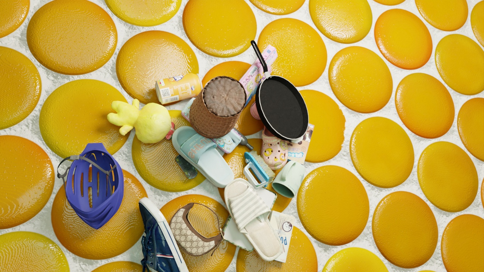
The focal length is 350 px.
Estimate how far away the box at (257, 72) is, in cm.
119.6
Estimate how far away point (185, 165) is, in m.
1.095
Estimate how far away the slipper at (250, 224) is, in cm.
106.2
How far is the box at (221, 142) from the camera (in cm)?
113.4
